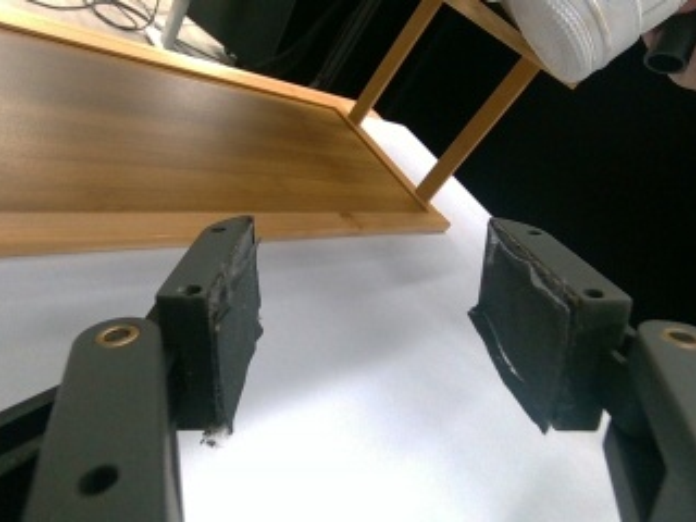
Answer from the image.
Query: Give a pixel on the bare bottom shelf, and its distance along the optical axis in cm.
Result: (101, 164), 28.3 cm
